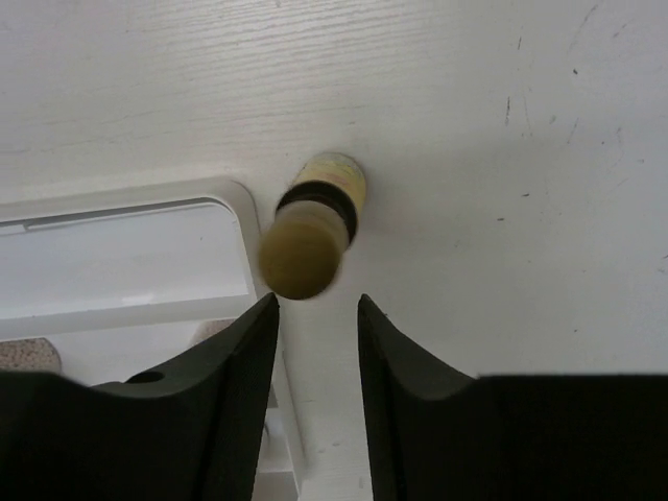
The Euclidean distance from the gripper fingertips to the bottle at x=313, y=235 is 3cm.
